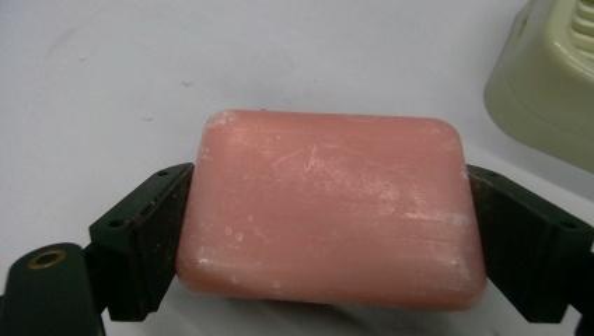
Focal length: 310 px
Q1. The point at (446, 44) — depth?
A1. 13.7 cm

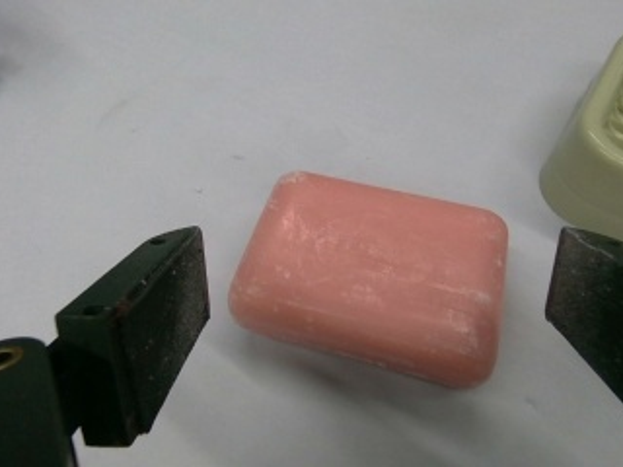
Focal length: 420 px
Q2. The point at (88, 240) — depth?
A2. 16.9 cm

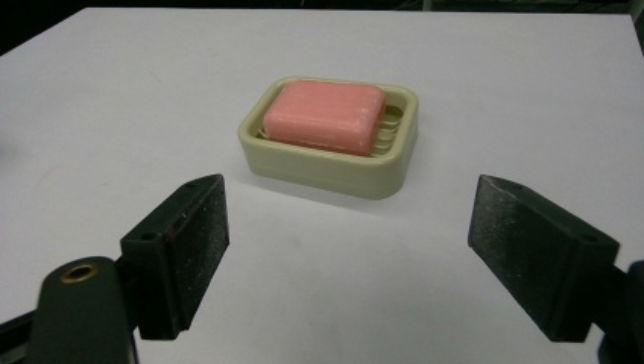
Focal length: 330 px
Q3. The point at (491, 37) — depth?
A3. 33.0 cm

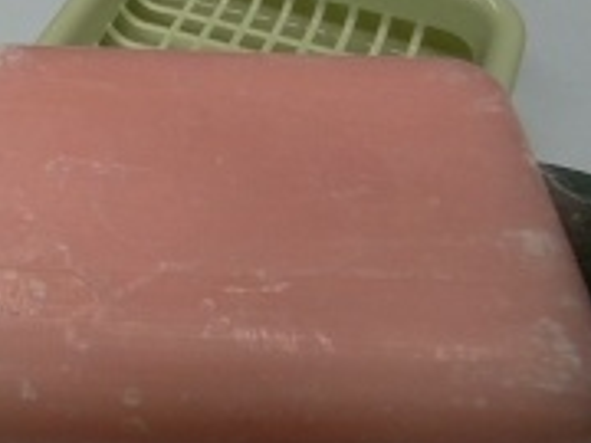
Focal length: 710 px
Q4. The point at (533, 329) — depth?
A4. 7.7 cm

